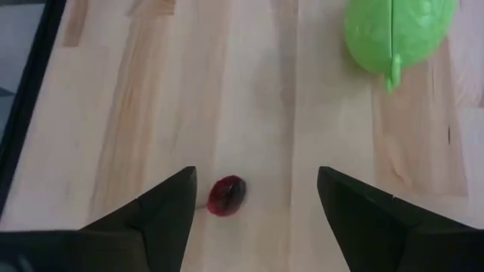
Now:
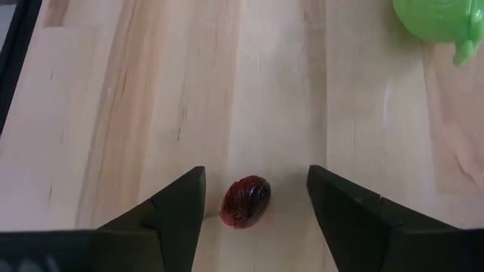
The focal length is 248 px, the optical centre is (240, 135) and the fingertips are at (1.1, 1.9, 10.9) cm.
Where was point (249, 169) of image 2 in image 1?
[230, 170]
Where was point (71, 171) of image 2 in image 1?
[85, 171]
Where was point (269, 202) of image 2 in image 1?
[245, 196]
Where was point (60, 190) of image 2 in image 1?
[76, 187]
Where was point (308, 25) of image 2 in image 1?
[283, 52]
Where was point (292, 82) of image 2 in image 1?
[269, 99]
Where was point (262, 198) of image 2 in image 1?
[239, 193]
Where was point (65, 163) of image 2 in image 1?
[80, 164]
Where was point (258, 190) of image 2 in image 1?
[235, 186]
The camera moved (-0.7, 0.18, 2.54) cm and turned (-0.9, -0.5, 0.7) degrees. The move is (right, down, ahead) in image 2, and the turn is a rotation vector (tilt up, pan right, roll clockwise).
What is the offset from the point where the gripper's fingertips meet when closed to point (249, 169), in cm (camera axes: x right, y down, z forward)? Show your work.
Same point in image 1: (230, 170)
Lens distortion: small
Corrected for the turn = (230, 170) rotated by (0.9, 0.5, -0.7) degrees = (233, 166)
Shift in x = 233 - 249 = -16 px
Pixels from centre = 233 - 240 = -7 px
Depth = (focal length * move right - pixels from centre * move ahead) / shift = (248 * (-0.7) - (-7) * 2.54) / (-16) = (-173.6 - (-17.78)) / (-16) = -155.82 / (-16) = 9.7 cm
Right of the camera = (x - centre x) * depth / focal length = (249 - 240) * 9.7 / 248 = 0.4 cm
Down from the camera = (y - centre y) * depth / focal length = (169 - 135) * 9.7 / 248 = 1.3 cm
Offset = (right, down, depth) - fingertips = (0.4, 1.3, 9.7) - (1.1, 1.9, 10.9) = (-0.7, -0.6, -1.2) cm
Would the fingertips close on that exact spot? yes
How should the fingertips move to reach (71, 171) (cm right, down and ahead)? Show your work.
Same point in image 1: (85, 171)
Lens distortion: small
Corrected for the turn = (85, 171) rotated by (0.9, 0.5, -0.7) degrees = (89, 169)
Shift in x = 89 - 71 = 18 px
Pixels from centre = 89 - 240 = -151 px
Depth = (focal length * move right - pixels from centre * move ahead) / shift = (248 * (-0.7) - (-151) * 2.54) / 18 = (-173.6 - (-383.54)) / 18 = 209.94 / 18 = 11.7 cm
Right of the camera = (x - centre x) * depth / focal length = (71 - 240) * 11.7 / 248 = -8.0 cm
Down from the camera = (y - centre y) * depth / focal length = (171 - 135) * 11.7 / 248 = 1.7 cm
Offset = (right, down, depth) - fingertips = (-8.0, 1.7, 11.7) - (1.1, 1.9, 10.9) = (-9.1, -0.2, 0.8) cm
Would the fingertips close on that exact spot? no
